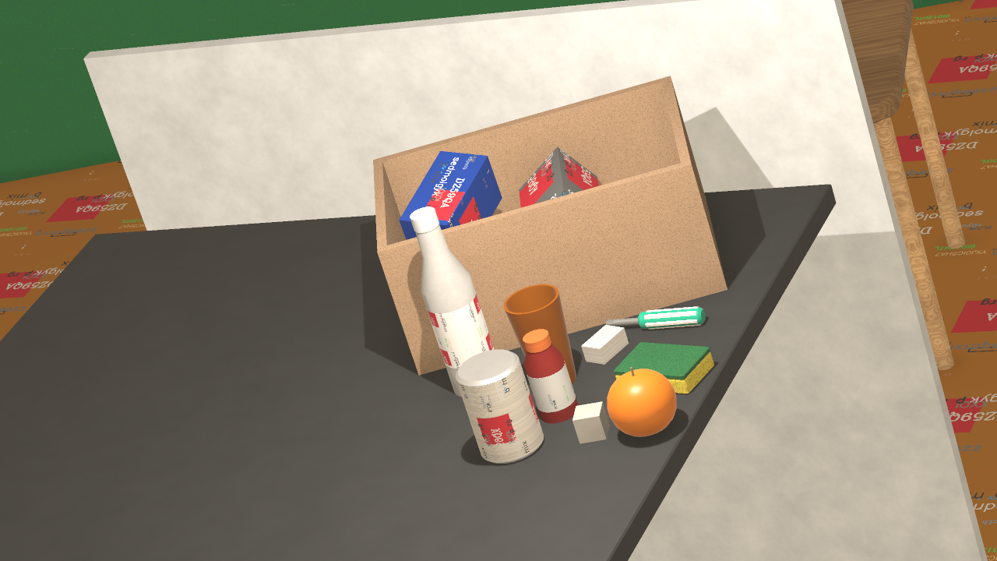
A string stretched from the screwdriver at (664, 318) to the block at (591, 422) would measure 0.2 meters.
In this image, the depth of the screwdriver at (664, 318) is roughly 4.2 meters.
Measured from the camera, the bottle at (449, 297) is 4.1 meters away.
Between the block at (591, 422) and the surface at (100, 133), the one lying at greater depth is the surface at (100, 133).
The image puts the surface at (541, 158) at a depth of 4.4 meters.
